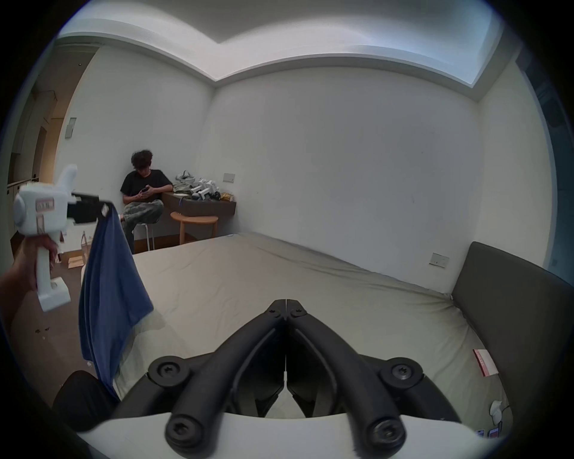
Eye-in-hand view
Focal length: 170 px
> In terms of distance from the camera, does the point at (x=242, y=249) exceed the point at (x=167, y=183)? (Y/N)
N
> Compute the depth of the point at (x=219, y=151) in camera coordinates.
1.8 m
> Say how far the point at (x=242, y=249) is from the point at (x=265, y=259).
0.2 m
